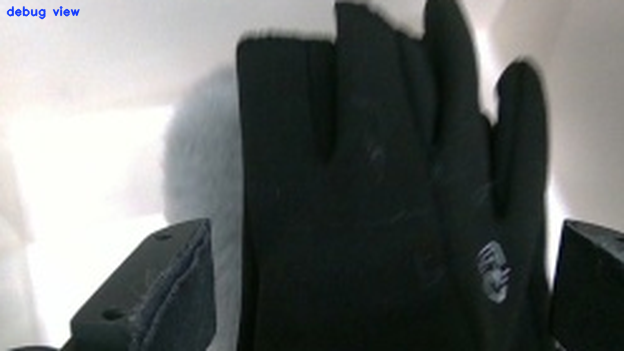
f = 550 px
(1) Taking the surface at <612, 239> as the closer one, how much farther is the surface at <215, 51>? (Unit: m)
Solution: 0.140
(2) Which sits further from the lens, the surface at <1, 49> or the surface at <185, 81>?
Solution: surface at <185, 81>
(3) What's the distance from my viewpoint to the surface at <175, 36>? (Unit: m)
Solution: 0.214
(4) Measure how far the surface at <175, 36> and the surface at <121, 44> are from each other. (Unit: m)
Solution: 0.019
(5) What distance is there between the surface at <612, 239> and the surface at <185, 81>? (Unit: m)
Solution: 0.186
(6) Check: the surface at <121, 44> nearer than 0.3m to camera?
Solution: yep
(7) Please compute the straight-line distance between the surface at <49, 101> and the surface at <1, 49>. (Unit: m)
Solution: 0.032
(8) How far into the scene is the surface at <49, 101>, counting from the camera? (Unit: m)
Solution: 0.223
